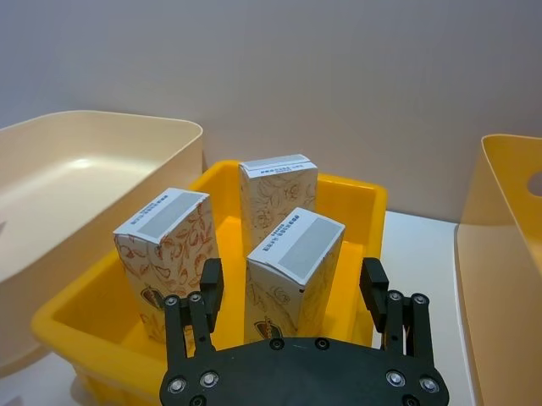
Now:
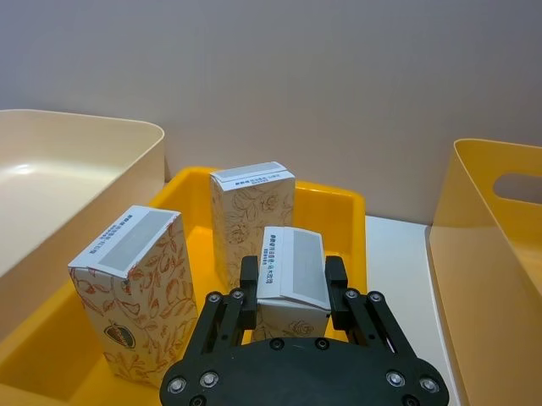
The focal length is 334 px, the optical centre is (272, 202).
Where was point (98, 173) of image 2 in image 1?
[144, 166]
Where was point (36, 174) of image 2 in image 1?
[92, 168]
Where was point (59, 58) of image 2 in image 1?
[114, 65]
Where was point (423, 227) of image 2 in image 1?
[453, 226]
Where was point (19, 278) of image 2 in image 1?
[75, 246]
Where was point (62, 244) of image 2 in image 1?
[110, 221]
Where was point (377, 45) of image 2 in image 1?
[404, 43]
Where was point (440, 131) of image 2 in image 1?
[470, 127]
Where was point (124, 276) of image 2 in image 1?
[157, 242]
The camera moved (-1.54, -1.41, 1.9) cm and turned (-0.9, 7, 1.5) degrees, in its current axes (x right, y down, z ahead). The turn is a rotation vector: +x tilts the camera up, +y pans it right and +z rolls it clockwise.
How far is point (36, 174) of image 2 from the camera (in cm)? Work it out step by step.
Match in image 1: (92, 168)
Lens distortion: small
Corrected for the turn = (92, 168) rotated by (0.9, -7, -1.5) degrees = (34, 165)
Parallax in y = 165 − 174 = -9 px, too small to triangulate
Depth by eye ≈ 44.2 cm
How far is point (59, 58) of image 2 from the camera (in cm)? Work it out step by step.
Match in image 1: (114, 65)
Lens distortion: small
Corrected for the turn = (114, 65) rotated by (0.9, -7, -1.5) degrees = (55, 54)
Parallax in x = 55 − 59 = -4 px, too small to triangulate
Depth by eye ≈ 40.1 cm
